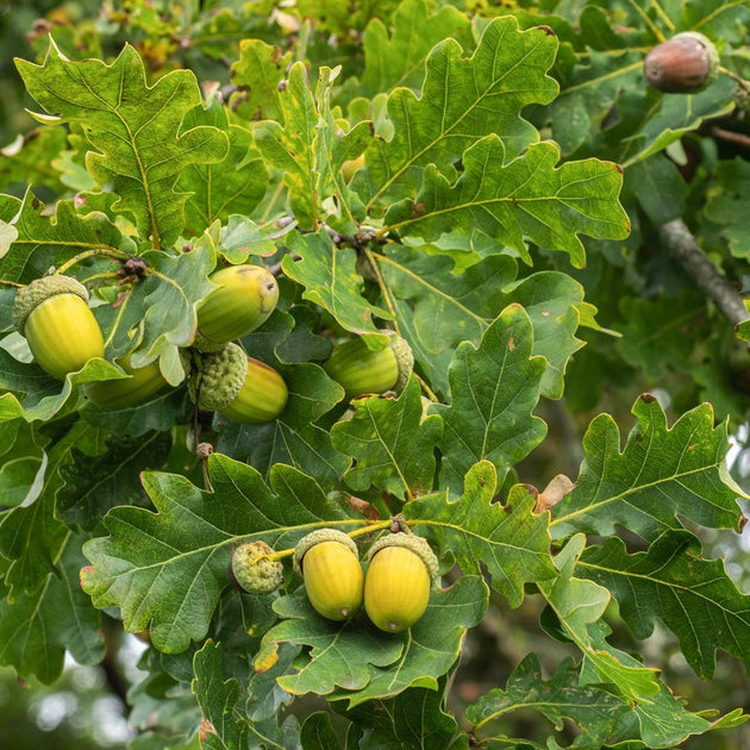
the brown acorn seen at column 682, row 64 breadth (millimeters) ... 22
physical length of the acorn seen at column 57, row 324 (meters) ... 0.027
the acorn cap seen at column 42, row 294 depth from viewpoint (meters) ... 0.422
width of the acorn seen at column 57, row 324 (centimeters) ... 1.9
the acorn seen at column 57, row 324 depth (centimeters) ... 41.6
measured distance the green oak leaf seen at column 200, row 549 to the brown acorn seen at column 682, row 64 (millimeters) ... 275
